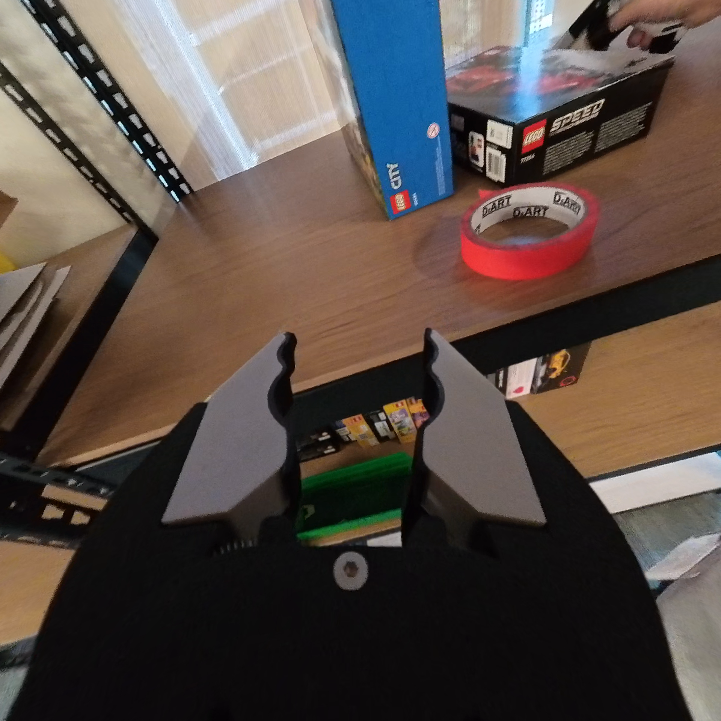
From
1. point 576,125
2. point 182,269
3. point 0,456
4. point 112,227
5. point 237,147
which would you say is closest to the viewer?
point 0,456

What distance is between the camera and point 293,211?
1.418ft

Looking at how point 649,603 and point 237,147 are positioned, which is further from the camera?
point 237,147

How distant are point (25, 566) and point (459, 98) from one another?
1.415 metres

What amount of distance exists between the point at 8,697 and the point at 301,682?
233.2cm

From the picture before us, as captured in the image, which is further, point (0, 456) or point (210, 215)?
point (210, 215)

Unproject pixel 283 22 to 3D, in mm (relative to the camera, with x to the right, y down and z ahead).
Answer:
(-126, -550, 493)

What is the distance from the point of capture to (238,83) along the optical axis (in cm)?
53.8

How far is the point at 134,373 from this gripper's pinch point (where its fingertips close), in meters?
0.273

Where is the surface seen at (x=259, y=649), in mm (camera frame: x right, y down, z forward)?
(-14, 40, 42)

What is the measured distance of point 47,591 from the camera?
2.491 feet

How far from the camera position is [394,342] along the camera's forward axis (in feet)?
0.750

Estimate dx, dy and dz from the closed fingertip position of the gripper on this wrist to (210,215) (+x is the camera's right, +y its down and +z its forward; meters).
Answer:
(-0.260, -0.237, 0.372)

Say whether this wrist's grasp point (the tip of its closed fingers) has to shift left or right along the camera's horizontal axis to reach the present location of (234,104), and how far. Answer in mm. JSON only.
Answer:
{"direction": "left", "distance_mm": 231}

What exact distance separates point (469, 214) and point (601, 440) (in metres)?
0.593

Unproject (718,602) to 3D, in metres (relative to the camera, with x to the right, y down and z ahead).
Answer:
(0.306, 0.207, 0.259)

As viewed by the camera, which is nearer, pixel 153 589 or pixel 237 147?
pixel 153 589

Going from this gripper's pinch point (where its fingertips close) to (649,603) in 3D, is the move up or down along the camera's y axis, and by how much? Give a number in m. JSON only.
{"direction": "down", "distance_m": 0.054}

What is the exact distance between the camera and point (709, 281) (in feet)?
0.706

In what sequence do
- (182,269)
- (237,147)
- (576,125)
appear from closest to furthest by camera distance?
(576,125)
(182,269)
(237,147)

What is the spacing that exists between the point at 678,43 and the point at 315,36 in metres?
0.468

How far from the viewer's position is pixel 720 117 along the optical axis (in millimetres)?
273

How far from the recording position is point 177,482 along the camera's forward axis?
0.226ft

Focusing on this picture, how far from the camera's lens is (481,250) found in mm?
226

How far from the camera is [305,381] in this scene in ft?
0.760

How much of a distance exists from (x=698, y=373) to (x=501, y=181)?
0.674 meters

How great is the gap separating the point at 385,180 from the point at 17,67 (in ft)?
2.136
